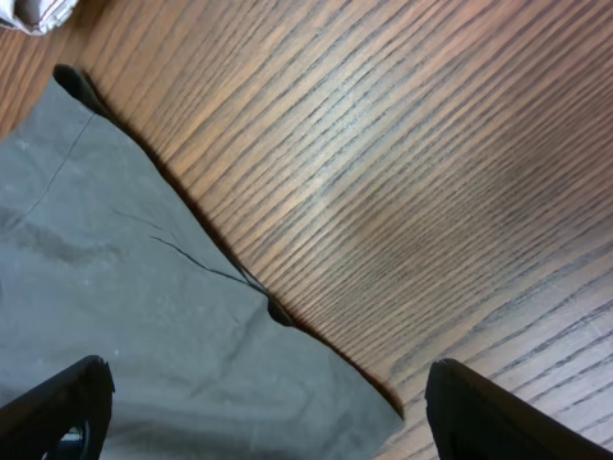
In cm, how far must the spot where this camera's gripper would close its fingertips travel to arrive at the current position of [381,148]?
13.4

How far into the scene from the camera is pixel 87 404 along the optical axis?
80 millimetres

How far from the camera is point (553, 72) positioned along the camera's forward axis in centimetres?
17.5

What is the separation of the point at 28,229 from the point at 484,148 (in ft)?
0.929

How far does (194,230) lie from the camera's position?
0.234m

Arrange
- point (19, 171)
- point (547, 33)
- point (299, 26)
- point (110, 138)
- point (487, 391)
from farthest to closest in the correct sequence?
1. point (19, 171)
2. point (110, 138)
3. point (299, 26)
4. point (547, 33)
5. point (487, 391)

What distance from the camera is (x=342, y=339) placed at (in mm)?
225

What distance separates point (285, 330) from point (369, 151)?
0.108 meters

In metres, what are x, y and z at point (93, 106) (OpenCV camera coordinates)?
(-0.126, -0.073, 0.233)

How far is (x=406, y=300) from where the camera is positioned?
21.2 cm

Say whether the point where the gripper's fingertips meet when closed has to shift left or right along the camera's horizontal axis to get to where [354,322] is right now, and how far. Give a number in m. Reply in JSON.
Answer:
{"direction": "right", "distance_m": 0.034}

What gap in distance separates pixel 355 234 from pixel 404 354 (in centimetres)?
6.7

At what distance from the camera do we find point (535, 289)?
0.196 meters

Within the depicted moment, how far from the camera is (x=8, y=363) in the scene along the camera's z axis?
305 mm

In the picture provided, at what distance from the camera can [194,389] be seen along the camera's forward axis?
25.9 centimetres

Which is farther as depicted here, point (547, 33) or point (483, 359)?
point (483, 359)

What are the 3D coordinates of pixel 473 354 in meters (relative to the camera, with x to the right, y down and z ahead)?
(0.081, 0.061, 0.209)

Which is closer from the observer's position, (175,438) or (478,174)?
(478,174)

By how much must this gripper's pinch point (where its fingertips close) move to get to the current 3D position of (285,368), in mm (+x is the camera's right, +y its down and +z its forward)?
(-3, 45, 144)

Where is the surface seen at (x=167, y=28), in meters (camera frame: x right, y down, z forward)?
(-0.073, -0.107, 0.212)

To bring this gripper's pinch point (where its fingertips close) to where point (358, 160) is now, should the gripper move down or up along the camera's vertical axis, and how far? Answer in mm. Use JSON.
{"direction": "up", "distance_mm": 68}

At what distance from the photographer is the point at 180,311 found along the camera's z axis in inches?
9.80

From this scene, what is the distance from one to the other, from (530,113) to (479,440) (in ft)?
0.487

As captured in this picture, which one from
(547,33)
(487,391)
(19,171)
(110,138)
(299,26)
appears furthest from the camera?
(19,171)

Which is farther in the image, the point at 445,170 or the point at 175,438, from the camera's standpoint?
the point at 175,438

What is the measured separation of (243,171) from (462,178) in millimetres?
107
